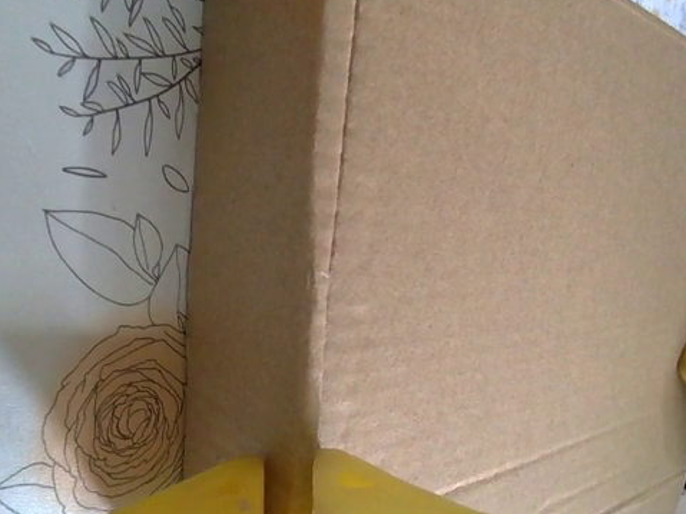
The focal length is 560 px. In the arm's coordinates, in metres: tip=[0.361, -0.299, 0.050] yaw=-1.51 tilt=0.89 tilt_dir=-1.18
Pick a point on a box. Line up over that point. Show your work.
Box: at (463, 255)
Going straight down, the gripper lands at: (282, 479)
Error right in the picture ≈ 0.051 m
Error up in the picture ≈ 0.033 m
Picture right, in the arm's axes = (cos(yaw), sin(yaw)) = (cos(-1.51), sin(-1.51)) = (0.061, -0.998)
Picture up, in the arm's axes = (-sin(yaw), cos(yaw)) = (0.998, 0.061)
Move = error right × picture right + error up × picture up = 0.051 × (0.061, -0.998) + 0.033 × (0.998, 0.061) = (0.036, -0.049) m
Goal = tip + move = (0.361, -0.299) + (0.036, -0.049) = (0.397, -0.348) m
Distance to move = √(0.036² + (-0.049)²) = 0.061 m
Lined up already (within 0.02 m)? 0.061 ≥ 0.02, so no
